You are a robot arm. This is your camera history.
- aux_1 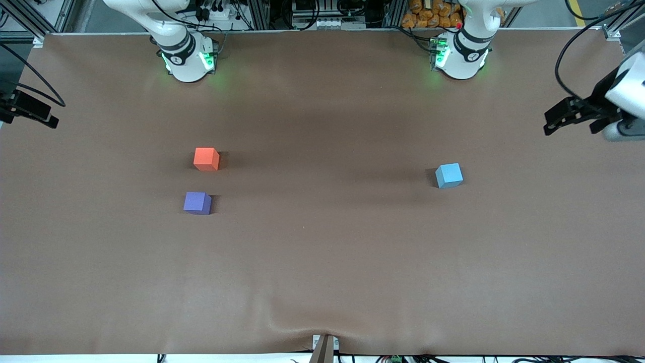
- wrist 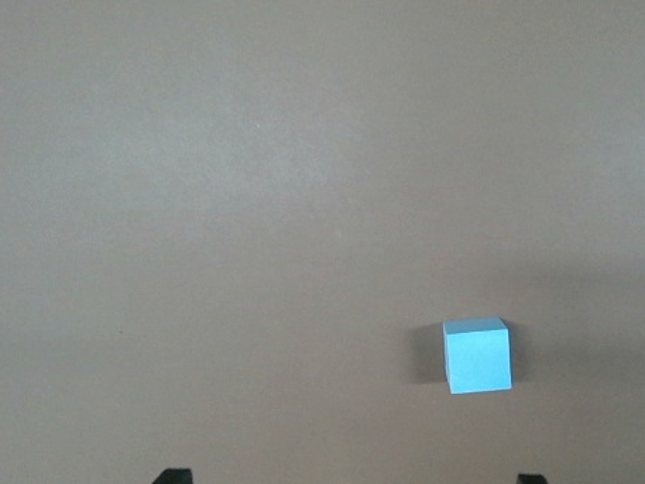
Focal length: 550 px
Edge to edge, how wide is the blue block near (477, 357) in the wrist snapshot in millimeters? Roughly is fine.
65 millimeters.
